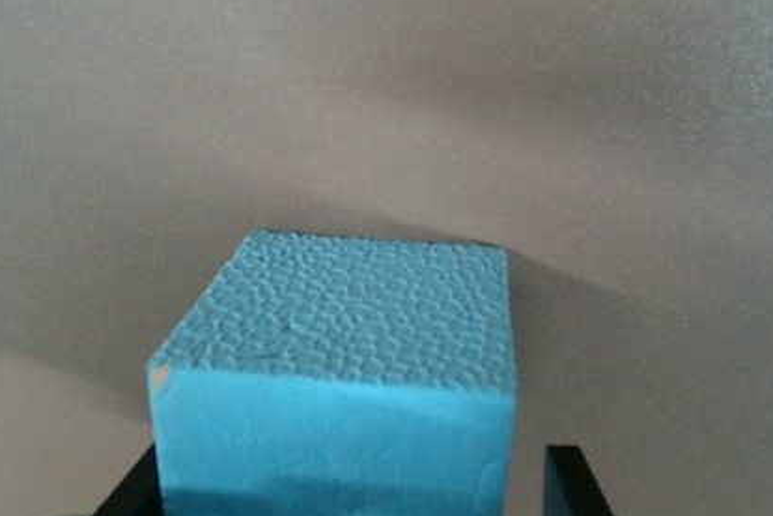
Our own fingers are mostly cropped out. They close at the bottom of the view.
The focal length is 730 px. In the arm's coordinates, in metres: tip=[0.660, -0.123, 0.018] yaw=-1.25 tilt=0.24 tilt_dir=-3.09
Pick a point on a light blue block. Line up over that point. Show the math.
Light blue block: at (340, 399)
Going straight down, the gripper lands at: (367, 491)
Error right in the picture ~ 0.002 m
Error up in the picture ~ 0.047 m
Picture right, in the arm's axes = (cos(yaw), sin(yaw)) = (cos(-1.25), sin(-1.25)) = (0.315, -0.949)
Picture up, in the arm's axes = (-sin(yaw), cos(yaw)) = (0.949, 0.315)
Move = error right * picture right + error up * picture up = 0.002 * (0.315, -0.949) + 0.047 * (0.949, 0.315) = (0.045, 0.013) m
Target = tip + move = (0.660, -0.123) + (0.045, 0.013) = (0.705, -0.110) m
Distance to move = sqrt(0.045**2 + 0.013**2) = 0.047 m
Lined up already (within 0.02 m)? 0.047 >= 0.02, so no
